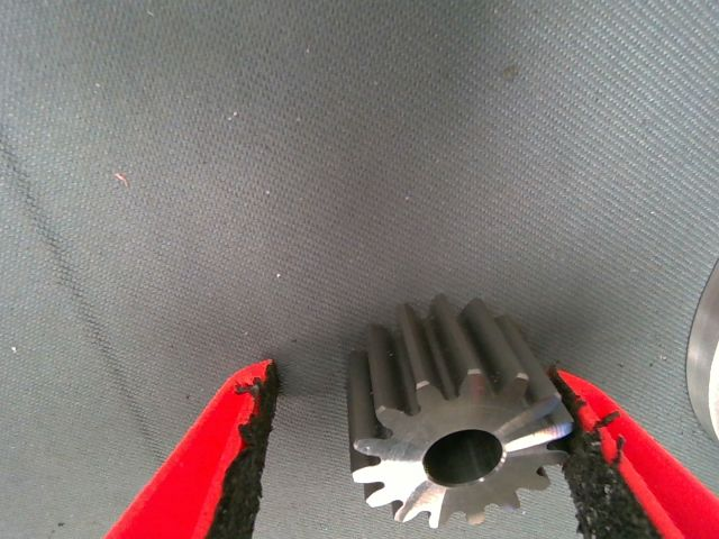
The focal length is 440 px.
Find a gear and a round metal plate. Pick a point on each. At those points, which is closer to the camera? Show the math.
Gear: at (457, 414), depth ≈ 7.4 cm
Round metal plate: at (702, 353), depth ≈ 10.5 cm
Comparison: 7.4 < 10.5
Closer: gear
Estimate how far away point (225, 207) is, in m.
0.082
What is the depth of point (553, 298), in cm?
9.8
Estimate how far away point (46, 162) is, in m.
0.075
